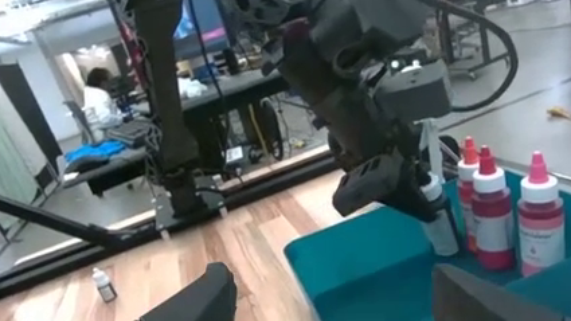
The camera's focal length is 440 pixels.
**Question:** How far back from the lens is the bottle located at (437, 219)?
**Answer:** 0.426 meters

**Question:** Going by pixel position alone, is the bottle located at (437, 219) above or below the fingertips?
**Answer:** above

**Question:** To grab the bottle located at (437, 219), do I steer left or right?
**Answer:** right

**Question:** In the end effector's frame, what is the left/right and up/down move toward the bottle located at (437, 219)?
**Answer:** right by 0.131 meters, down by 0.108 meters

